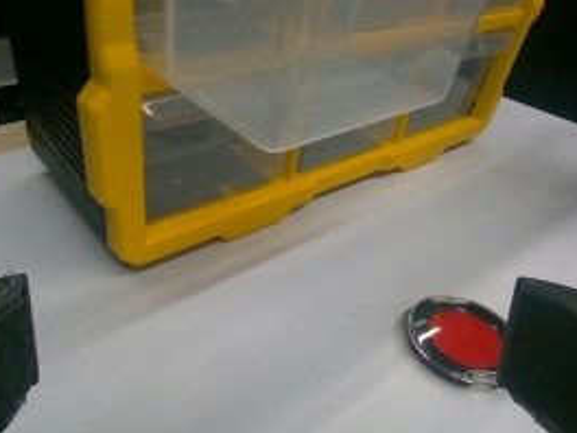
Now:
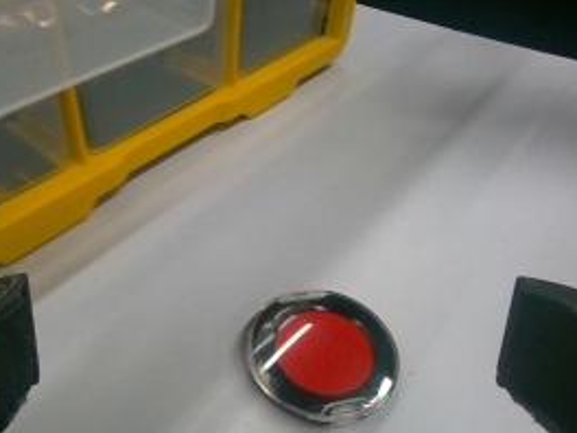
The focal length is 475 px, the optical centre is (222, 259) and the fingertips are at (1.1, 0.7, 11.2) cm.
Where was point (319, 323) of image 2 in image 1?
[462, 320]
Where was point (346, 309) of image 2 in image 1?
[483, 314]
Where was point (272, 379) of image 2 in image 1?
[426, 347]
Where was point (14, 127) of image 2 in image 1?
[236, 148]
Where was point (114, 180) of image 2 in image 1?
[306, 197]
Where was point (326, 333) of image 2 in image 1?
[467, 327]
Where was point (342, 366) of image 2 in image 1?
[480, 349]
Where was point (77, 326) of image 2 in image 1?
[279, 290]
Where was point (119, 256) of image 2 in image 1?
[306, 250]
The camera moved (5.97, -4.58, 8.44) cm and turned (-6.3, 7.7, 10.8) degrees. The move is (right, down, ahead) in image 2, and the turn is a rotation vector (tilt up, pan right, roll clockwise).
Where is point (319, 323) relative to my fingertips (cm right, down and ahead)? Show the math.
Same point in image 1: (462, 320)
Lens distortion: small
Corrected for the turn = (462, 320) rotated by (6.3, -7.7, -10.8) degrees = (388, 228)
Shift in y = 228 - 323 = -95 px
Pixels from centre = 228 - 259 = -31 px
Depth = (focal length × move down - pixels from centre × move ahead) / shift = (475 × (-4.58) - (-31) × 8.44) / (-95) = (-2175.5 - (-261.64)) / (-95) = -1913.86 / (-95) = 20.1 cm
Right of the camera = (x - centre x) × depth / focal length = (319 - 222) × 20.1 / 475 = 4.1 cm
Down from the camera = (y - centre y) × depth / focal length = (323 - 259) × 20.1 / 475 = 2.7 cm
From the fingertips = (right, down, depth) - fingertips = (4.1, 2.7, 20.1) - (1.1, 0.7, 11.2) = (3.0, 2.0, 8.9) cm
If I closed now, would that point be between the fingertips? no
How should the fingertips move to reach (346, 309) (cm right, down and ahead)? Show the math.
Same point in image 1: (483, 314)
Lens distortion: small
Corrected for the turn = (483, 314) rotated by (6.3, -7.7, -10.8) degrees = (406, 219)
Shift in y = 219 - 309 = -90 px
Pixels from centre = 219 - 259 = -40 px
Depth = (focal length × move down - pixels from centre × move ahead) / shift = (475 × (-4.58) - (-40) × 8.44) / (-90) = (-2175.5 - (-337.6)) / (-90) = -1837.9 / (-90) = 20.4 cm
Right of the camera = (x - centre x) × depth / focal length = (346 - 222) × 20.4 / 475 = 5.3 cm
Down from the camera = (y - centre y) × depth / focal length = (309 - 259) × 20.4 / 475 = 2.1 cm
From the fingertips = (right, down, depth) - fingertips = (5.3, 2.1, 20.4) - (1.1, 0.7, 11.2) = (4.2, 1.4, 9.2) cm
If I closed now, would that point be between the fingertips? no
